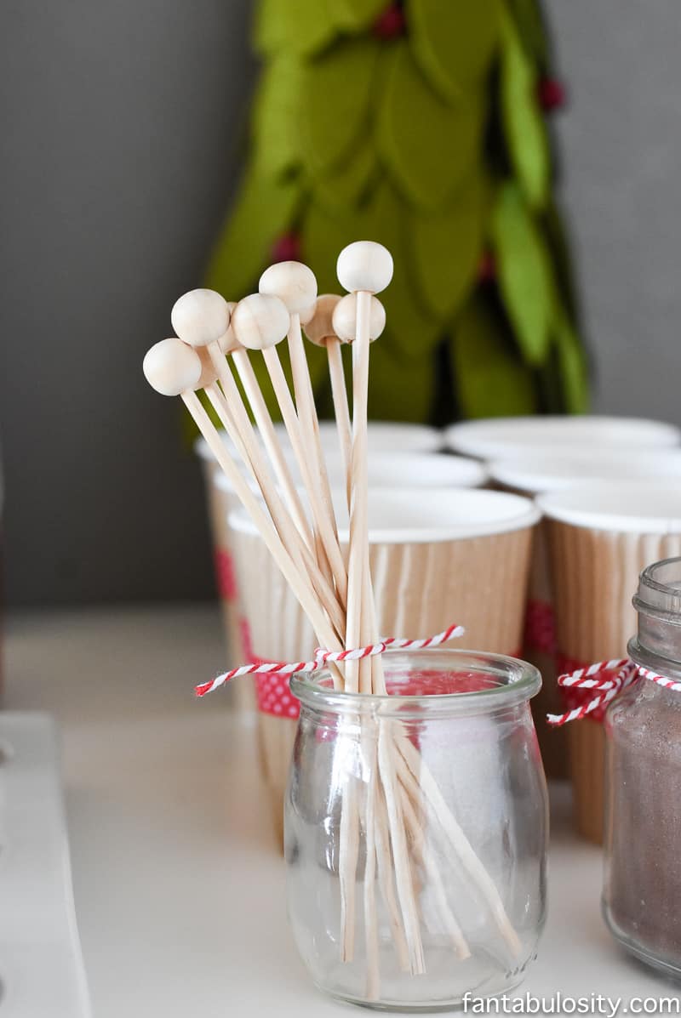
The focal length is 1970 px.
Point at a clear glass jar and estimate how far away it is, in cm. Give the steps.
Position in the image: (432, 820)
Edges: (403, 1009), (434, 651)
Span in the image = √((434 - 403)² + (1009 - 651)²) = 359 px
True span ≈ 9.1 cm
Depth = focal length · true span / span in the image = 1970 · 9.1 / 359 = 49.9 cm
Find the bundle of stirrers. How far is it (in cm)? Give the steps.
Position in the image: (328, 562)
Edges: (261, 277), (424, 969)
Span in the image = √((424 - 261)² + (969 - 277)²) = 711 px
True span ≈ 17.9 cm
Depth = focal length · true span / span in the image = 1970 · 17.9 / 711 = 49.6 cm
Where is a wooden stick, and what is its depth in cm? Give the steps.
Position in the image: (357, 502)
Edges: (357, 688), (361, 294)
Span in the image = √((361 - 357)² + (688 - 294)²) = 394 px
True span ≈ 10.0 cm
Depth = focal length · true span / span in the image = 1970 · 10.0 / 394 = 50.0 cm
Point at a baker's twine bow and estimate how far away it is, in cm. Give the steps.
Position in the image: (329, 657)
Edges: (195, 686), (464, 631)
Span in the image = √((464 - 195)² + (686 - 631)²) = 275 px
True span ≈ 7.2 cm
Depth = focal length · true span / span in the image = 1970 · 7.2 / 275 = 51.6 cm
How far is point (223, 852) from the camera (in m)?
0.612
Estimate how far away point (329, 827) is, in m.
0.499
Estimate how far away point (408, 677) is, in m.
0.535
